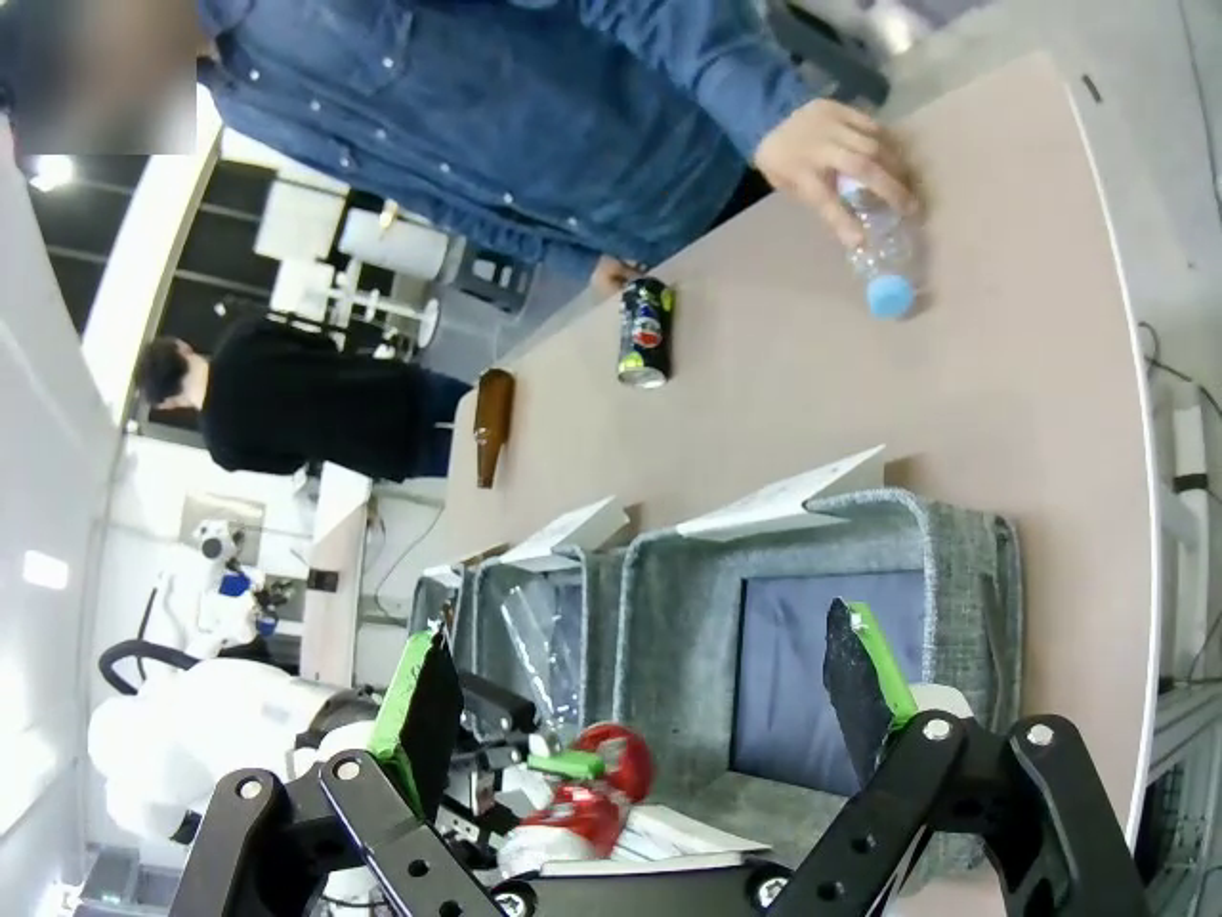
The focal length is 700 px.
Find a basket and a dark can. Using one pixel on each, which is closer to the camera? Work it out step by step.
Basket: at (955, 575), depth ≈ 31.6 cm
Dark can: at (648, 331), depth ≈ 71.9 cm
Depths: 31.6 < 71.9
Answer: basket
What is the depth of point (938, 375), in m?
0.442
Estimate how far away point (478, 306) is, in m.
4.448
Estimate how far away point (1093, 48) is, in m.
1.022
